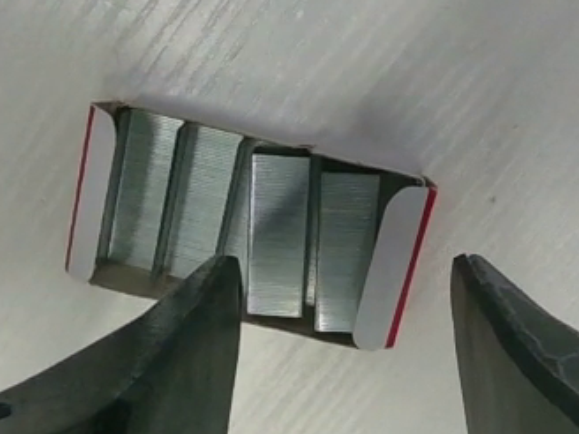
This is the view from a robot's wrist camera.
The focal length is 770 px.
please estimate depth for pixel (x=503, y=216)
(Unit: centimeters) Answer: 16.6 centimeters
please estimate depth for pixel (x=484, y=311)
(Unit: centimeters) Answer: 11.1 centimeters
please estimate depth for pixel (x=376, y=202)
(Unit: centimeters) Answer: 16.0 centimeters
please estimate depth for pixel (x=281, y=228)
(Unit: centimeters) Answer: 16.4 centimeters
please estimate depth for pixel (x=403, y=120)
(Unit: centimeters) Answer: 16.2 centimeters
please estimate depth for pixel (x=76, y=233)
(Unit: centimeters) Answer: 16.5 centimeters
